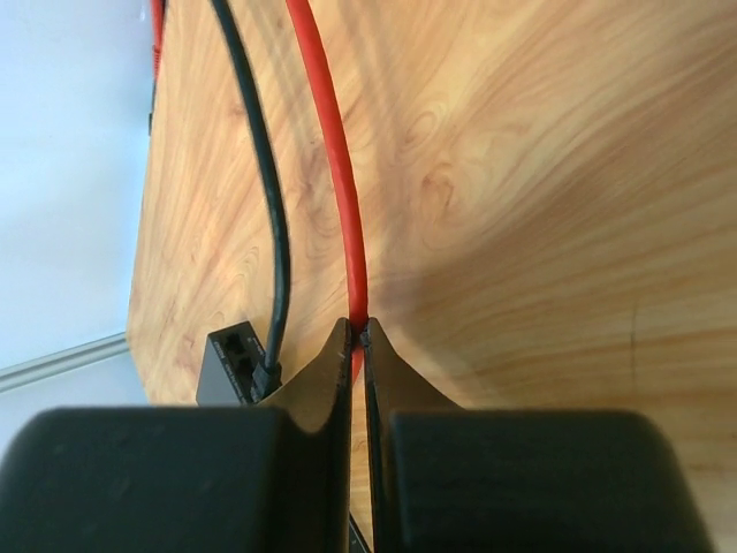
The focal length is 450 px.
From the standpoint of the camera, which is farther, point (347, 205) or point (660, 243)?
point (347, 205)

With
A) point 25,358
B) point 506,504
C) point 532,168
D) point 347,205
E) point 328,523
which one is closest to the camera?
point 506,504

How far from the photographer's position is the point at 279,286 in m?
0.17

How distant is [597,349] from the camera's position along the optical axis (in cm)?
9.8

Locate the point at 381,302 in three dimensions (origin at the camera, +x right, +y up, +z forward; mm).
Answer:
(6, -10, 156)

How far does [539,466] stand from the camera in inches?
1.24

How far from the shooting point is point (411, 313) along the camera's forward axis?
0.14 m

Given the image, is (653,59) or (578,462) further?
(653,59)

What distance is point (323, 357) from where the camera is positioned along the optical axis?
0.359 feet

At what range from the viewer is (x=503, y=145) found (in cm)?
10.3

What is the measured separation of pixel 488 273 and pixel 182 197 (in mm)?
254

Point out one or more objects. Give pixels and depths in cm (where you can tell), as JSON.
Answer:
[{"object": "switch", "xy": [228, 363], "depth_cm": 24.5}, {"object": "black cable", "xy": [278, 230]}, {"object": "red cable", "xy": [335, 173]}]

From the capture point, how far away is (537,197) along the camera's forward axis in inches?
3.92

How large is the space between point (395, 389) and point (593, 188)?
57mm

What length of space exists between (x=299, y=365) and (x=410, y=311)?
0.10 meters

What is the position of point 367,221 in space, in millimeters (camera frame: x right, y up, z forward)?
(2, 18, 151)

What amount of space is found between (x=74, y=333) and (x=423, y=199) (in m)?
0.75

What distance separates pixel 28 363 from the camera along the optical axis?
0.72 metres
